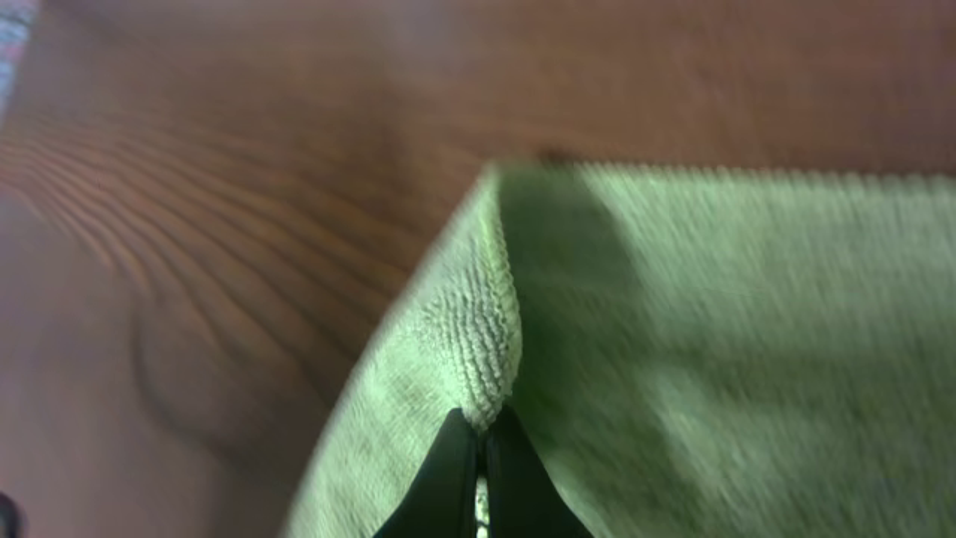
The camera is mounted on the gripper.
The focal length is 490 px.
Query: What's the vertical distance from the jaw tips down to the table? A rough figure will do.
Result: 29 millimetres
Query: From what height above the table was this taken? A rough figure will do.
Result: 111 millimetres
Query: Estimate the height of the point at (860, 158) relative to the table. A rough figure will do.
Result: 0 millimetres
